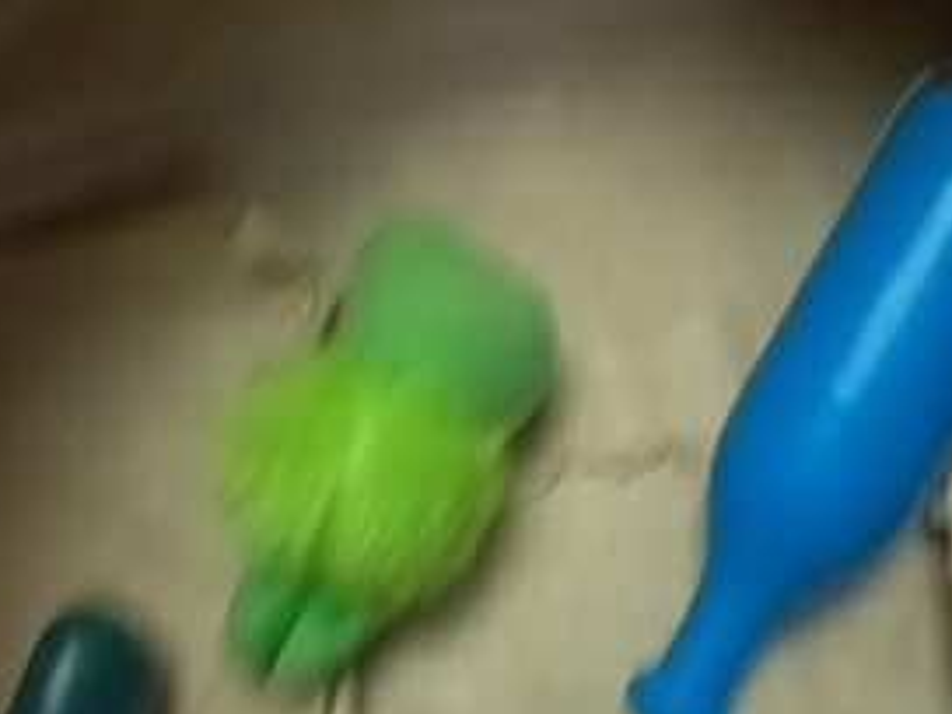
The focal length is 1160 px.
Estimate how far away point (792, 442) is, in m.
0.177
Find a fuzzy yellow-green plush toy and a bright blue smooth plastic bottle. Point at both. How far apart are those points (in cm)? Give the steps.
Fuzzy yellow-green plush toy: at (369, 460), depth ≈ 17.2 cm
Bright blue smooth plastic bottle: at (869, 404), depth ≈ 17.5 cm
Offset in the image plane ≈ 7.6 cm
Depth offset = 17.5 − 17.2 = 0.3 cm
Straight-line distance = √(offset in the image plane² + depth offset²) = √(7.6² + 0.3²) = 7.6 cm
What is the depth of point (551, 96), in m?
0.220
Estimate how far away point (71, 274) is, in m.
0.212
